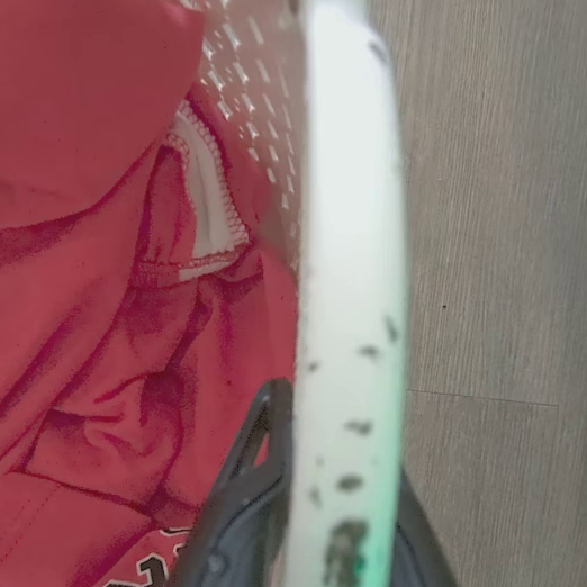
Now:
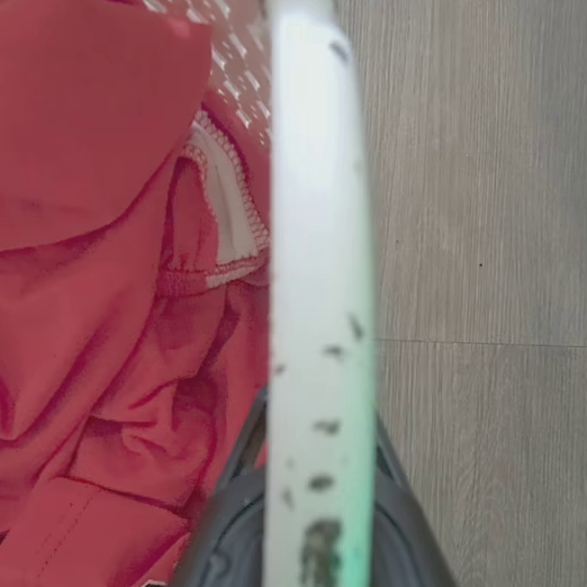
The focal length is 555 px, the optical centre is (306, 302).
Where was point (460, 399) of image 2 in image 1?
[410, 453]
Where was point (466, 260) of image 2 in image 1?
[428, 300]
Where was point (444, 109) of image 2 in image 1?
[418, 123]
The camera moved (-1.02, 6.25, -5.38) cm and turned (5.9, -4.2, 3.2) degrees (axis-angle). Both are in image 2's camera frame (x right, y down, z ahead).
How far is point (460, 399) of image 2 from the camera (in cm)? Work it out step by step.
Match in image 1: (410, 453)
Lens distortion: small
Corrected for the turn = (410, 453) rotated by (-5.9, 4.2, -3.2) degrees = (468, 512)
Disparity in y = 512 - 399 = 113 px
Pixels from centre = 512 - 302 = 210 px
Depth = (focal length × move down - pixels from centre × move ahead) / disparity = (555 × 6.25 - 210 × (-5.38)) / 113 = (3468.75 - (-1129.8)) / 113 = 4598.55 / 113 = 40.7 cm
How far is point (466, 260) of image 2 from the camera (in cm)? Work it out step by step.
Match in image 1: (428, 300)
Lens distortion: small
Corrected for the turn = (428, 300) rotated by (-5.9, 4.2, -3.2) degrees = (473, 350)
Disparity in y = 350 - 260 = 90 px
Pixels from centre = 350 - 302 = 48 px
Depth = (focal length × move down - pixels from centre × move ahead) / disparity = (555 × 6.25 - 48 × (-5.38)) / 90 = (3468.75 - (-258.24)) / 90 = 3726.99 / 90 = 41.4 cm
